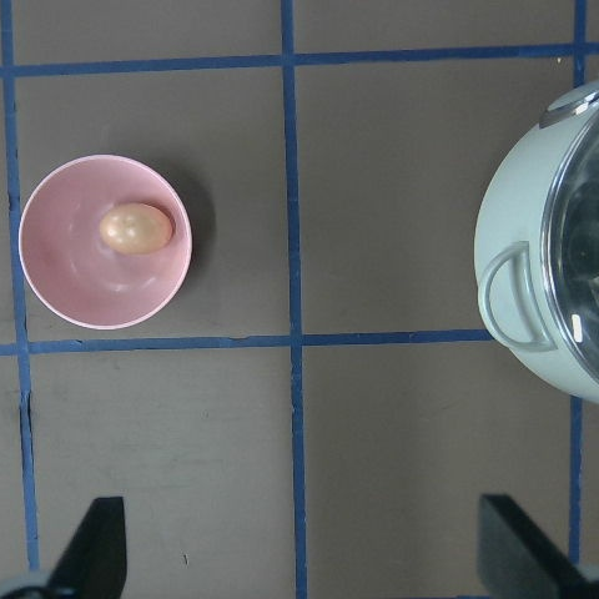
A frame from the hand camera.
The distance separating the egg at (131, 227) from the fingertips is 339mm.
The gripper is lined up with the pink bowl at (97, 287) once it moves 145mm to the left and 34mm up.
The approach-axis offset between the TCP and the pink bowl at (97, 287) is 339mm.
